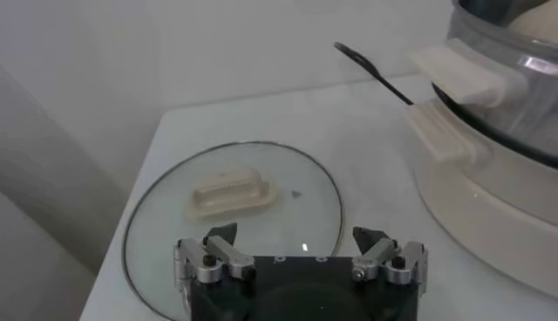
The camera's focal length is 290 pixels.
<question>Please, the length of the cream handle? (Unit: mm) Use a full sentence.</question>
<answer>The longest visible dimension of the cream handle is 98 mm.</answer>
<question>How wide do my fingers need to spread to hold the cream handle? (Unit: mm) Use a full sentence.</question>
<answer>The true width of the cream handle is 45 mm.</answer>
